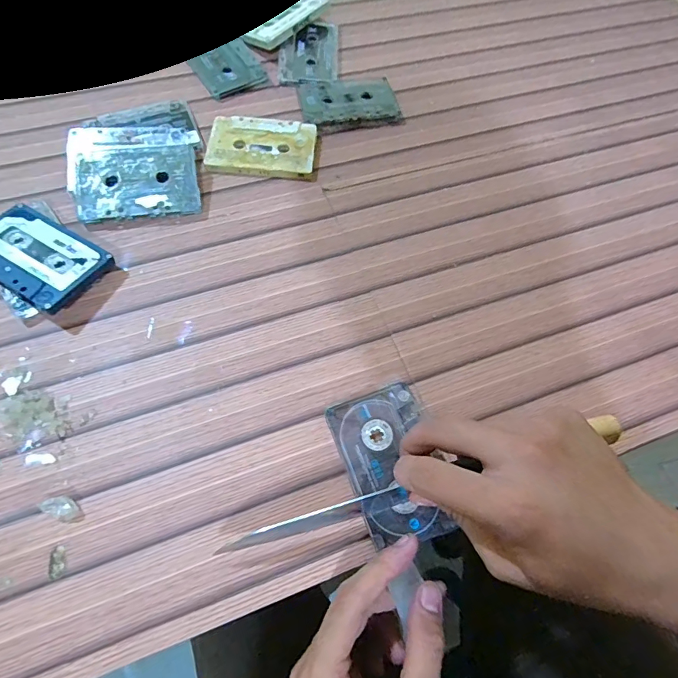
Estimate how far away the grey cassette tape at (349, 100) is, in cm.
45.2
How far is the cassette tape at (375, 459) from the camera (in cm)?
28.7
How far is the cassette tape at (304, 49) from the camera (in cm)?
48.2
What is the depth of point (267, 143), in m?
0.41
